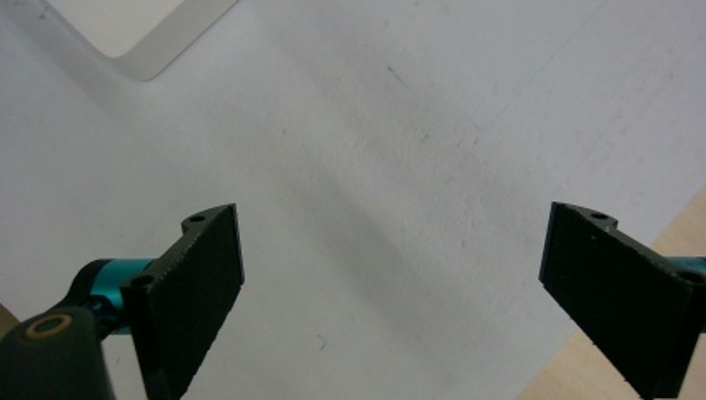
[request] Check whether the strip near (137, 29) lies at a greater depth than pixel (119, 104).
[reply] no
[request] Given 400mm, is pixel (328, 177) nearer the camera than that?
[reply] yes
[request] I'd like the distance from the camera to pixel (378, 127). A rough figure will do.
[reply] around 208mm
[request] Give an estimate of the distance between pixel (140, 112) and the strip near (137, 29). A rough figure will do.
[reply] around 45mm
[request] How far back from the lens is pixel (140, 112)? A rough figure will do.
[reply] around 198mm
